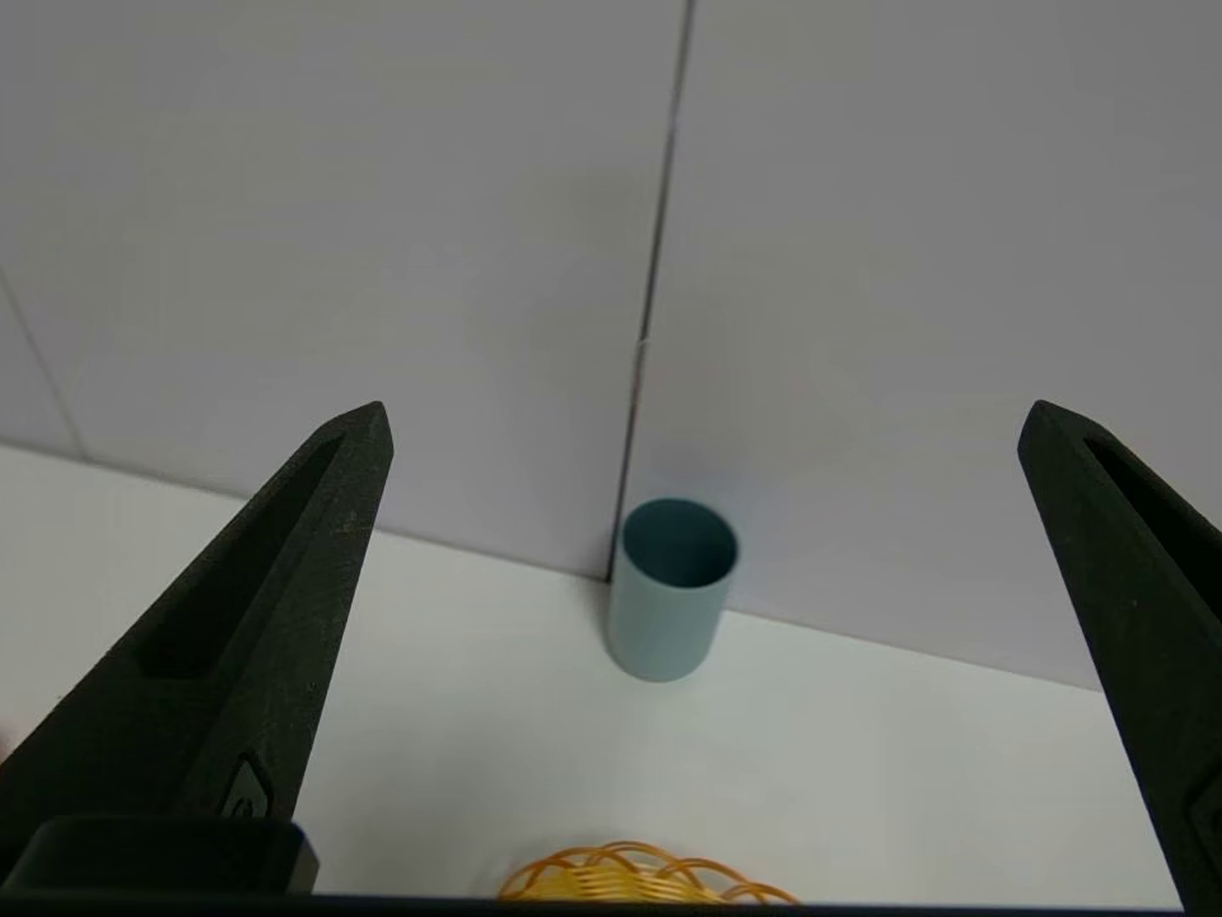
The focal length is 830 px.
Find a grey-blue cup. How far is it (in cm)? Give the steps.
Pixel: (679, 543)
Opposite edges: (642, 677), (691, 501)
Size in pixels = √((691 - 642)² + (677 - 501)²) = 183 px
Real size ≈ 11.7 cm
Depth = focal length × real size / size in pixels = 830 × 11.7 / 183 = 53.1 cm
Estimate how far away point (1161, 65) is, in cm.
31.9
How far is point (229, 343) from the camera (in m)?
0.514
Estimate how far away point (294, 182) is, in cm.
42.8
